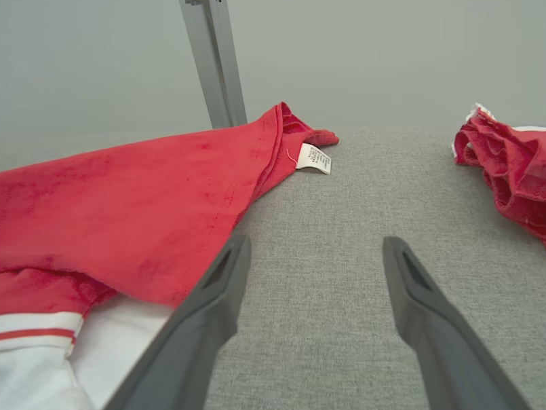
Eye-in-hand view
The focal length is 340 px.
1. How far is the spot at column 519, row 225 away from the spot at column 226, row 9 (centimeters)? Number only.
58.2
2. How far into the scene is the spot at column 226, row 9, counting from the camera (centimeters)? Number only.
59.9
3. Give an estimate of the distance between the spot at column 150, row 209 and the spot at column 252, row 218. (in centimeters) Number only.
6.8
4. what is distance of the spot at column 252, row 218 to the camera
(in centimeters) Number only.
24.4
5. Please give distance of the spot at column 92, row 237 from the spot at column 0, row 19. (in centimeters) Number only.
71.9
